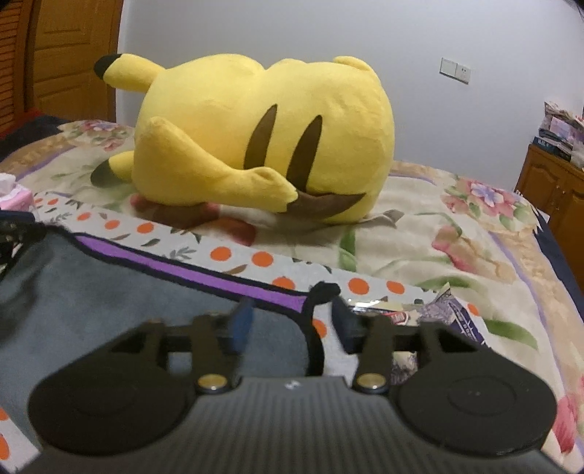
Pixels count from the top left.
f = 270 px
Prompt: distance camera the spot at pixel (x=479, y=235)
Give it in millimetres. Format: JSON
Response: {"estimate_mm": 416}

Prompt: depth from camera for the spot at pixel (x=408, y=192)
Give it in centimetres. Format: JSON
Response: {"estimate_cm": 50.4}

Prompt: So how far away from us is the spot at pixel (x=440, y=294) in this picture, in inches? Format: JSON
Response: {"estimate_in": 8.3}

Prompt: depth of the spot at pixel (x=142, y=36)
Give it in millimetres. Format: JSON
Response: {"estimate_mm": 1102}

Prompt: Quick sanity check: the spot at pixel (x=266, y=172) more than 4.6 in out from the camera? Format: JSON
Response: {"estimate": true}

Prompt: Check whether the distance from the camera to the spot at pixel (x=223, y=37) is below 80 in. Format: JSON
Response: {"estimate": true}

